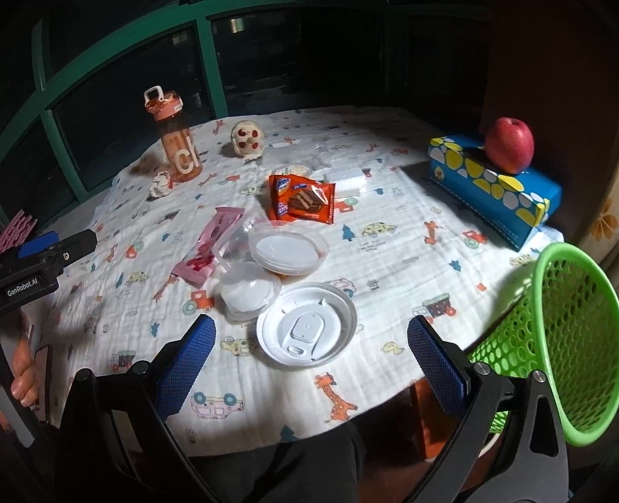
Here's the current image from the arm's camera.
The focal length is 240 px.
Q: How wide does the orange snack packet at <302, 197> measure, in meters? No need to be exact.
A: 0.07m
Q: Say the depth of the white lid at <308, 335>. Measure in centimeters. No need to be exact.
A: 22cm
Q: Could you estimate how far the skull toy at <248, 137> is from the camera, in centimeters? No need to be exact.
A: 48cm
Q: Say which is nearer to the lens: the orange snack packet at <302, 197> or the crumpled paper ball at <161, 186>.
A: The orange snack packet
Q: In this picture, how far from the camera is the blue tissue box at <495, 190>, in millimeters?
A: 252mm
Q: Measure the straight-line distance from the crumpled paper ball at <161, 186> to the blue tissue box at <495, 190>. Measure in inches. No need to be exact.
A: 24in
